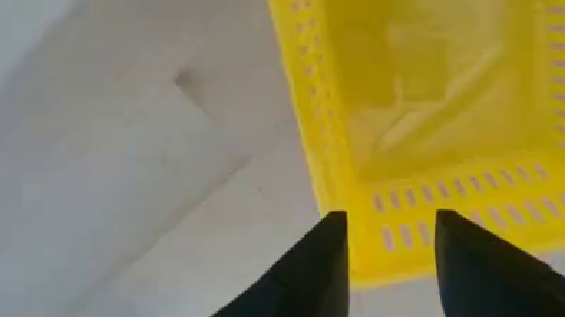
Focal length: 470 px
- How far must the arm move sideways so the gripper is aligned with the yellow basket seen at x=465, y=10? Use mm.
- Just about 41 millimeters right.
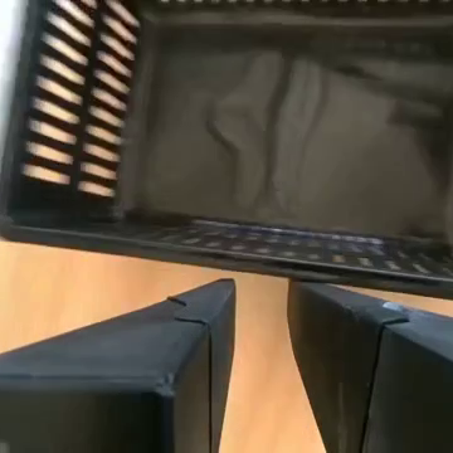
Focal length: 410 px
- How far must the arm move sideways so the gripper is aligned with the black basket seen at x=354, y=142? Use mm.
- Just about 50 millimeters right.
